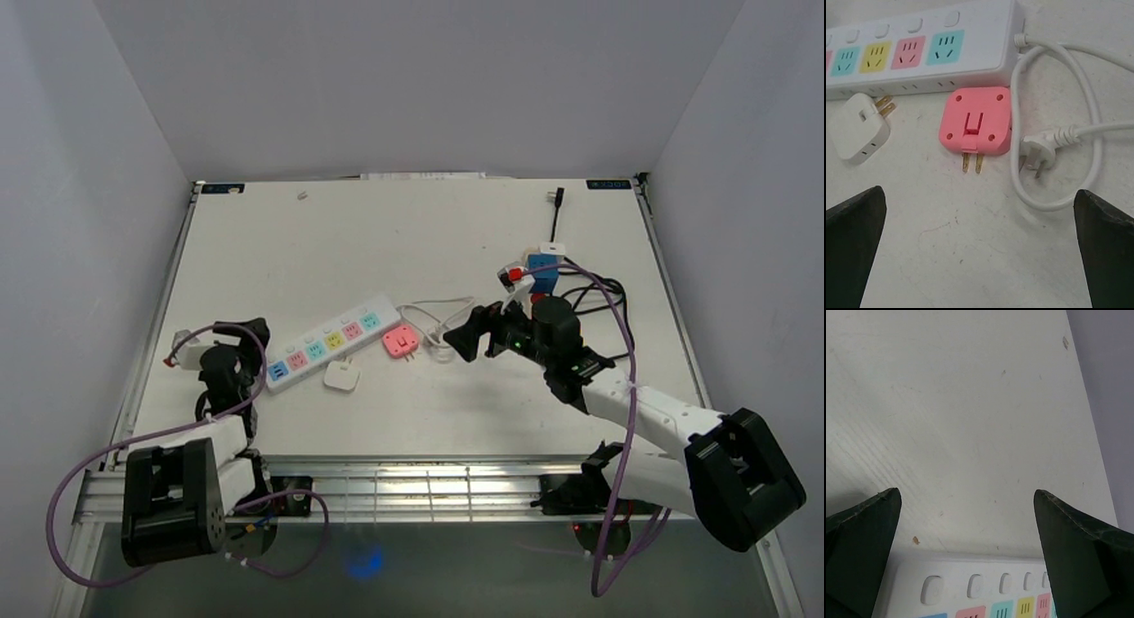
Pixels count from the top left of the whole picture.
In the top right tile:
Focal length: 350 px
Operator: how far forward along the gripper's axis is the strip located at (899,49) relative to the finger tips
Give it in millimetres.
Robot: Approximately 215 mm.
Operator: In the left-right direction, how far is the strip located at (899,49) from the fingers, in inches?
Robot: Left 3.4 in.
